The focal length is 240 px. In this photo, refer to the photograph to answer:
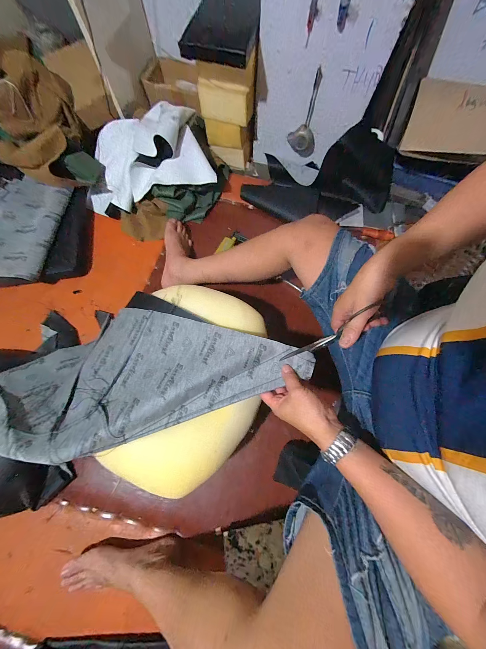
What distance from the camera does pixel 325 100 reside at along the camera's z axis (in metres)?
0.65

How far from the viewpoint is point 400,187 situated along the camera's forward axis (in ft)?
2.67

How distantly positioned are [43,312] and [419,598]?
0.98 metres

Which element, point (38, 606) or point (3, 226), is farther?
point (3, 226)

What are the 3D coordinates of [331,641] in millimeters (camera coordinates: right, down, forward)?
(97, 345, 258)

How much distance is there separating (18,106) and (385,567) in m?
1.32

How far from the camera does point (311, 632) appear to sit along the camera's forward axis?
26.3 centimetres

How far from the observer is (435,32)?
594 mm

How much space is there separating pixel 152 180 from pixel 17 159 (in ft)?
1.43

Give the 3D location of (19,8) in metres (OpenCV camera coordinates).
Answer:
(-0.736, -1.039, 0.778)

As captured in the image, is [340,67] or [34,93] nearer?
[340,67]

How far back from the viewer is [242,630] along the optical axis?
29.5cm

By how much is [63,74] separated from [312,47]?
2.646 feet

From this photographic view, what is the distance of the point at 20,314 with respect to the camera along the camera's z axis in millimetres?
714

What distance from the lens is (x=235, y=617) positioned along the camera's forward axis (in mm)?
312

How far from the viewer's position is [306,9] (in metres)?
0.54

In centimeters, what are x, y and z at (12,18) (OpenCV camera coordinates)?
(-77.0, -102.2, 79.0)

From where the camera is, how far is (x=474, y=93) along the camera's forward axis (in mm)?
612

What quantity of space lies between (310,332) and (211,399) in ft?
1.27

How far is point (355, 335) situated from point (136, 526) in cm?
67.5

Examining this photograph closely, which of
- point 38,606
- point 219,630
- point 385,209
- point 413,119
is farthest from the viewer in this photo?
point 385,209

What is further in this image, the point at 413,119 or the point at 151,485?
the point at 413,119

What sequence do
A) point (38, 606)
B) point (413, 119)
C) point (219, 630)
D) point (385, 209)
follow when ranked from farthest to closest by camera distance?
point (385, 209) → point (413, 119) → point (38, 606) → point (219, 630)
